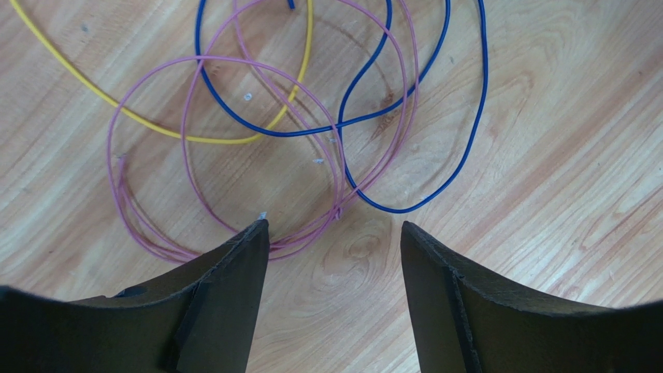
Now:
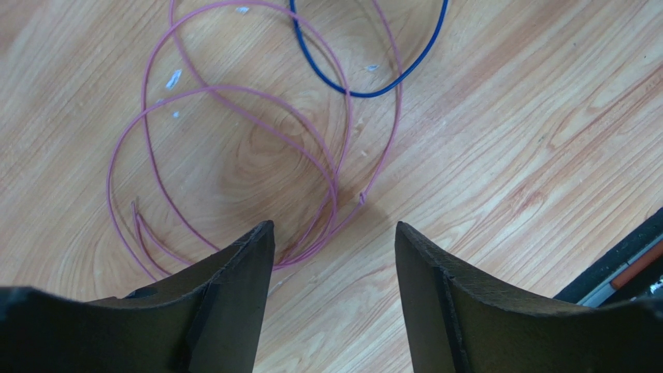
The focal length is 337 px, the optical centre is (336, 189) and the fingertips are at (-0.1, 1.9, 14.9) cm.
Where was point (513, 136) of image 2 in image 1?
[549, 242]
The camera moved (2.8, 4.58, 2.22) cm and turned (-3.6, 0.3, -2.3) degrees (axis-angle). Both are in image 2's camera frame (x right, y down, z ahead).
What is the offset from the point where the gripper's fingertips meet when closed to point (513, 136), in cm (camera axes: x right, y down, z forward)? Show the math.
In image 1: (549, 242)
Lens distortion: small
Without the rotation = (549, 242) rotated by (3.6, -0.3, 2.3) degrees = (543, 229)
Shift in y = 229 - 136 = 93 px
Pixels from centre = 229 - 189 = 40 px
Depth = (focal length * move down - pixels from centre * move ahead) / shift = (337 * 4.58 - 40 * 2.22) / 93 = (1543.46 - 88.8) / 93 = 1454.66 / 93 = 15.6 cm
Right of the camera = (x - centre x) * depth / focal length = (513 - 336) * 15.6 / 337 = 8.2 cm
Down from the camera = (y - centre y) * depth / focal length = (136 - 189) * 15.6 / 337 = -2.5 cm
From the fingertips = (right, down, depth) - fingertips = (8.2, -2.5, 15.6) - (-0.1, 1.9, 14.9) = (8.3, -4.4, 0.7) cm
Between the fingers? no
